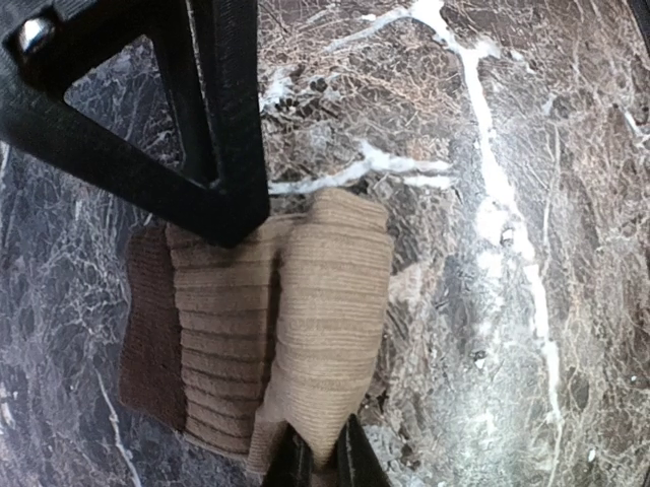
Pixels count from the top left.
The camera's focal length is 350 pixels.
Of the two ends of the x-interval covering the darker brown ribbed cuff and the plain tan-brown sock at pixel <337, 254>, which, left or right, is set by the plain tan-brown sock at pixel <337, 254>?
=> right
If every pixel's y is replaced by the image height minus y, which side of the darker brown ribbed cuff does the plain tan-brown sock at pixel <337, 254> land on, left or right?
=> right
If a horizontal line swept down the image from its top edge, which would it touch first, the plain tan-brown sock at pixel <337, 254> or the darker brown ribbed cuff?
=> the plain tan-brown sock
